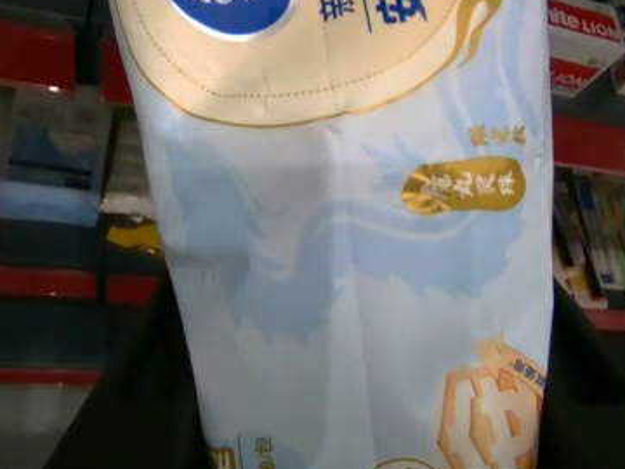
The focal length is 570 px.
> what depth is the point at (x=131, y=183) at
70.7 cm.
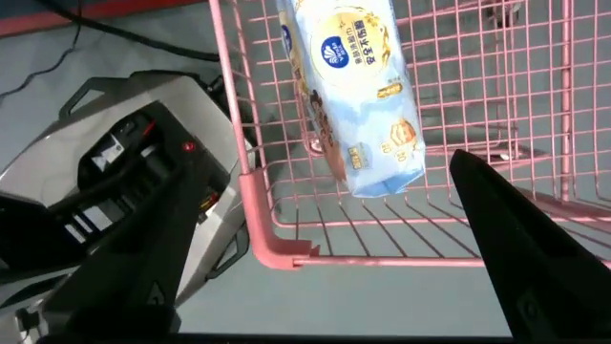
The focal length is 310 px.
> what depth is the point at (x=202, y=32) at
89.1 cm.
